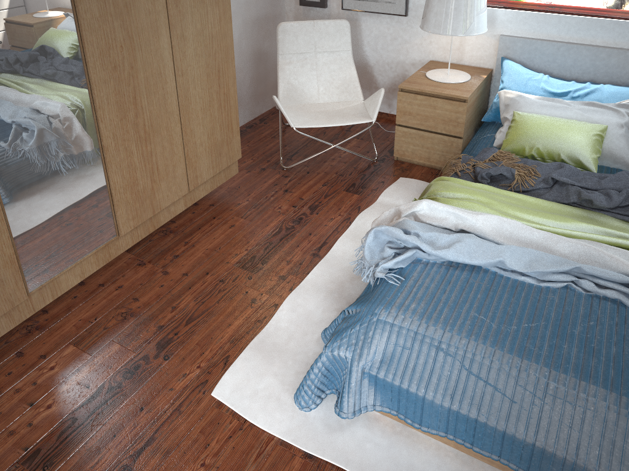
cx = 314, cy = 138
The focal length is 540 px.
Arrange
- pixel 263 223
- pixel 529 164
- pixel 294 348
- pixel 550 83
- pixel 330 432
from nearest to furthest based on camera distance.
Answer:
pixel 330 432, pixel 294 348, pixel 529 164, pixel 263 223, pixel 550 83

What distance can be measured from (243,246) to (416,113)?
1.34 meters

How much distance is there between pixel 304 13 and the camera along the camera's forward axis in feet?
13.5

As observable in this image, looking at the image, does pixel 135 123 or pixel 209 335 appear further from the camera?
pixel 135 123

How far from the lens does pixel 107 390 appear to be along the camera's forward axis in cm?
189

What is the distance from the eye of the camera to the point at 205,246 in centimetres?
265

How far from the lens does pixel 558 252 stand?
2.03 meters

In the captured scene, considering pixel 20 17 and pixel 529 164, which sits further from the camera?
pixel 529 164

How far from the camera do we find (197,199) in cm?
281

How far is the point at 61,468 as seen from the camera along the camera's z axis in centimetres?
164

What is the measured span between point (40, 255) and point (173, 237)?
2.53ft

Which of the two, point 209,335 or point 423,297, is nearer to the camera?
point 423,297

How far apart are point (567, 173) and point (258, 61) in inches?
93.0

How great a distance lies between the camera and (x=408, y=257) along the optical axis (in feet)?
6.62

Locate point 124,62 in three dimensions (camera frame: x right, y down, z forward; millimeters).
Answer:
(-766, -305, 2160)

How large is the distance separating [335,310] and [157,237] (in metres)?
1.05

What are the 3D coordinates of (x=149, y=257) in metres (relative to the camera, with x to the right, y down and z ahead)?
(-0.79, 0.57, 2.58)

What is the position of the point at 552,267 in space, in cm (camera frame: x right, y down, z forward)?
(85, 46, 191)

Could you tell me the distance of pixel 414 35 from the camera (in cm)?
376

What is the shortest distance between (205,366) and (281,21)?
282 centimetres

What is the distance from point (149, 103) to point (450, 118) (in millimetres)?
1739

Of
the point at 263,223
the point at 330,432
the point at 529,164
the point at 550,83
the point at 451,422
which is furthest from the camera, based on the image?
the point at 550,83

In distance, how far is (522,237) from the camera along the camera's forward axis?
2.11m
